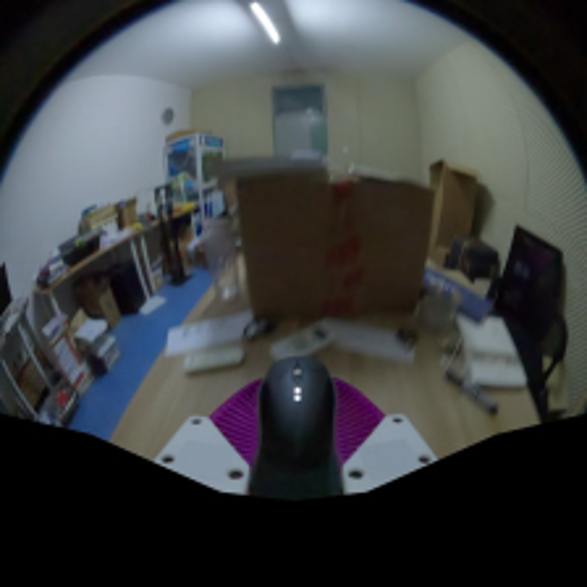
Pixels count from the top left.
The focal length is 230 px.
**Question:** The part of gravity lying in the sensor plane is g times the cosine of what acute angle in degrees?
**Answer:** 30 deg.

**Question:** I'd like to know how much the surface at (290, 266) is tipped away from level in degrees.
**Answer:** 90 deg.

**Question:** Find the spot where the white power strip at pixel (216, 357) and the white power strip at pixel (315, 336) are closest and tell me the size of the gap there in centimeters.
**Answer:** 5.2 centimetres.

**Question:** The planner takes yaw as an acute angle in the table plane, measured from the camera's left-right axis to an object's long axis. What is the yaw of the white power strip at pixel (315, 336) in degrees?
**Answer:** 33 deg.

